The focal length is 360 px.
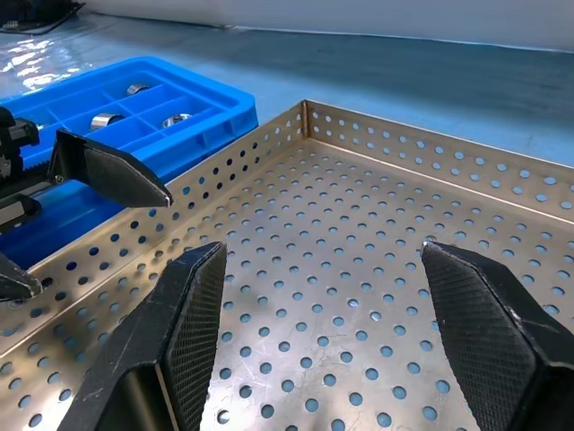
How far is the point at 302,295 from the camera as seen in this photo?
21.3 cm

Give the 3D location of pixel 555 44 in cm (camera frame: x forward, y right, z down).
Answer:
(44.7, 35.1, -22.0)

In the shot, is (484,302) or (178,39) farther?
(178,39)

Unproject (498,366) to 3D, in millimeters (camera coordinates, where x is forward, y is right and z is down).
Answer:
(67, 42, 29)

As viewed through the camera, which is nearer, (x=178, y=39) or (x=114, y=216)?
(x=114, y=216)

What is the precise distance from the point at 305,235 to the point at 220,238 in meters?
0.062

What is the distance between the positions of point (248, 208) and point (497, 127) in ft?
0.806

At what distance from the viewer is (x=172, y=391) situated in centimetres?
6.1

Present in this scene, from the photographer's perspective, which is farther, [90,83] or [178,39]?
[178,39]

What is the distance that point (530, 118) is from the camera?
1.089 feet

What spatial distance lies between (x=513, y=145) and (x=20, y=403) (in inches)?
15.45

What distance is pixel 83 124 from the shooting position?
359mm

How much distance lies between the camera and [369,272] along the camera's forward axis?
0.220 metres

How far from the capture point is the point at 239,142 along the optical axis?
0.949ft

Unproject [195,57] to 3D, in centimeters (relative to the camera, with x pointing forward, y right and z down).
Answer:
(59.9, -14.9, -27.0)

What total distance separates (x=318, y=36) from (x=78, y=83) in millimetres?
404

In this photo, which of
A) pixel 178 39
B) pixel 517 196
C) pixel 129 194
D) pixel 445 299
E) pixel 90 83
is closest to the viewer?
pixel 445 299

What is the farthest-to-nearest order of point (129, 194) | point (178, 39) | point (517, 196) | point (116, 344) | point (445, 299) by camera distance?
point (178, 39)
point (517, 196)
point (129, 194)
point (445, 299)
point (116, 344)

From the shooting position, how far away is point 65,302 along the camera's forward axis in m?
0.218

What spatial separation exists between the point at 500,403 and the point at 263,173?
26.3cm

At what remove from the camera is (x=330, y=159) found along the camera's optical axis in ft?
1.045

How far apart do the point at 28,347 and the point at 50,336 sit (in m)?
0.012

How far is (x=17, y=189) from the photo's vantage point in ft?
0.582
